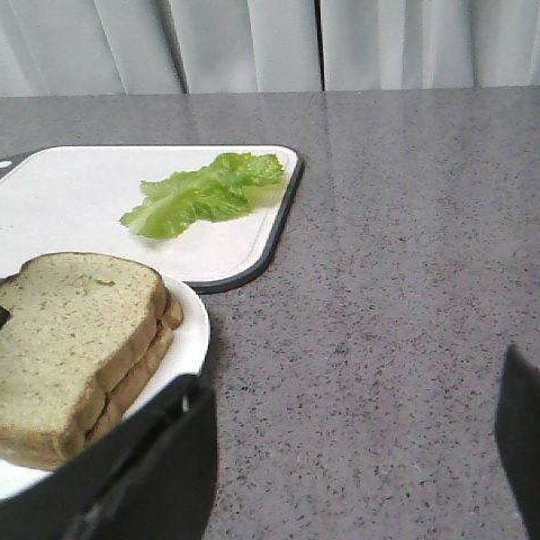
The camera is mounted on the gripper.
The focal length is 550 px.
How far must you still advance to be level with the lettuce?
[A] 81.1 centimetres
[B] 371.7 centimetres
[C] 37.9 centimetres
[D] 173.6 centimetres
[C] 37.9 centimetres
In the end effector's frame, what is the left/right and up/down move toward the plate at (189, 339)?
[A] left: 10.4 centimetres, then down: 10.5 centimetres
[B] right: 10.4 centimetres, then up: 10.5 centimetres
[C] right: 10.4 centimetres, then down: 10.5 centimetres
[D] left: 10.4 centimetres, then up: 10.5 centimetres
[A] left: 10.4 centimetres, then down: 10.5 centimetres
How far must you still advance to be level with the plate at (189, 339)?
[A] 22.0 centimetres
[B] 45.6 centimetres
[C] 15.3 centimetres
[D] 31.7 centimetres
[A] 22.0 centimetres
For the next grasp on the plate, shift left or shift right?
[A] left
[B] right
[A] left
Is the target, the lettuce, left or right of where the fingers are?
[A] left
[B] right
[A] left
